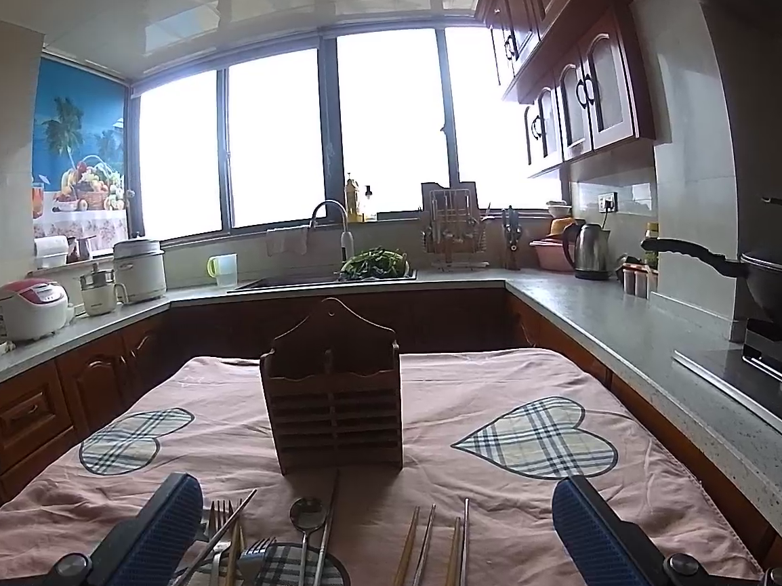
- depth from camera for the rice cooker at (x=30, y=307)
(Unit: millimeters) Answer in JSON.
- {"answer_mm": 1058}
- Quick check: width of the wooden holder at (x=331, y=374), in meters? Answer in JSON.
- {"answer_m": 0.145}
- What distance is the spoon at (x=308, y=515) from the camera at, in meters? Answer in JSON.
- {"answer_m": 0.364}
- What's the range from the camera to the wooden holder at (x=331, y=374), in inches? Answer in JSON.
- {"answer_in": 17.1}
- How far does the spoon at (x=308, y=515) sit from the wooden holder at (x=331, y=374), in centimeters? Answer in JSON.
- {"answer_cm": 14.7}
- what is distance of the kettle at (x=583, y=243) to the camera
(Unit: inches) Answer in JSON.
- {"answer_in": 58.6}
